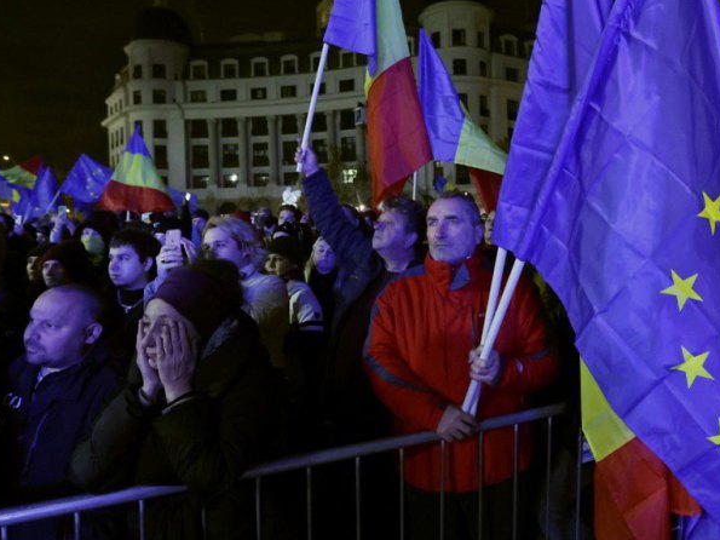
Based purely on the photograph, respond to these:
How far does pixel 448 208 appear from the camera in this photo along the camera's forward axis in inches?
135

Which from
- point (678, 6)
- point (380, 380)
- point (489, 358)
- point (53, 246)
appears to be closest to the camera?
point (678, 6)

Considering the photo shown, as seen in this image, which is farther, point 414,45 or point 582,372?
point 414,45

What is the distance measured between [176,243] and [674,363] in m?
2.88

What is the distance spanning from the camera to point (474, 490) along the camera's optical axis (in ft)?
10.5

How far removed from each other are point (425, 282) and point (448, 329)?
26 cm

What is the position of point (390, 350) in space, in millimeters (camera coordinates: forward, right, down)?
(3345, 141, 376)

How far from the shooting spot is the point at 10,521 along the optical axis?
2130 mm

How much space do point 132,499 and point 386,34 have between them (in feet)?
11.2

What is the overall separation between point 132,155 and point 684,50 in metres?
10.5

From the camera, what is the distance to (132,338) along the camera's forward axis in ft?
10.9

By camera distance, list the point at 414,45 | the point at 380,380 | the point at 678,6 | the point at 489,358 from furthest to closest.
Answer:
the point at 414,45, the point at 380,380, the point at 489,358, the point at 678,6

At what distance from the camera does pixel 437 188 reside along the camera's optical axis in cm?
1260

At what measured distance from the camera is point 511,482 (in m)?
3.28

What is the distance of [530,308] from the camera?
334cm

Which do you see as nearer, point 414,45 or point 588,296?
point 588,296

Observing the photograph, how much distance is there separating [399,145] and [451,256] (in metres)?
1.42

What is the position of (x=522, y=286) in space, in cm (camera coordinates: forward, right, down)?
(342, 77, 8)

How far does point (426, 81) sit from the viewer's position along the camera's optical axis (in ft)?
17.6

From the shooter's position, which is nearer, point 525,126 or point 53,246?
point 525,126

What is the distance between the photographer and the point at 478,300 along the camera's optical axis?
3285 millimetres

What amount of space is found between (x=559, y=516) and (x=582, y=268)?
4.87 ft

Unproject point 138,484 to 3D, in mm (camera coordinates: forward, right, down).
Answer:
(2381, -742, 719)
